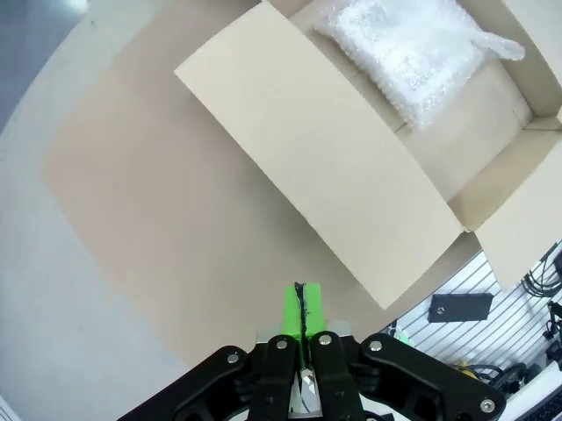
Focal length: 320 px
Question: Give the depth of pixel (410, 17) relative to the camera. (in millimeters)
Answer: 340 mm

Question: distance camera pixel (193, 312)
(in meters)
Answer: 0.478 m

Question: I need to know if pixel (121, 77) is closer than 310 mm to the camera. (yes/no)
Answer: no

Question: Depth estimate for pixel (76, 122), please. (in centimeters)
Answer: 44.3 cm

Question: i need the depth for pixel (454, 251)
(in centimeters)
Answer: 42.3 cm

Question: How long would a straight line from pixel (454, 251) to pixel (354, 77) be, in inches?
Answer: 11.4 in

